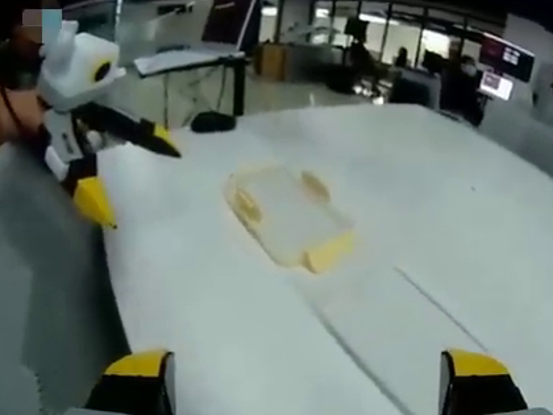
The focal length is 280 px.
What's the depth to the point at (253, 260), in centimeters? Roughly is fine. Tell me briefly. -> The point at (253, 260) is at a depth of 28 cm.
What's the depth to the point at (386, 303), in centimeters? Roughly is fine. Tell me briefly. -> The point at (386, 303) is at a depth of 24 cm.
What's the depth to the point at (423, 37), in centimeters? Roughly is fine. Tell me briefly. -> The point at (423, 37) is at a depth of 361 cm.
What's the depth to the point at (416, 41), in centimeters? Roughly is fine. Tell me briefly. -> The point at (416, 41) is at a depth of 376 cm.
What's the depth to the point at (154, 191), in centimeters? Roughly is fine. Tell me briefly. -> The point at (154, 191) is at a depth of 38 cm.
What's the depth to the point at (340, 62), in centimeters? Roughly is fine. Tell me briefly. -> The point at (340, 62) is at a depth of 437 cm.
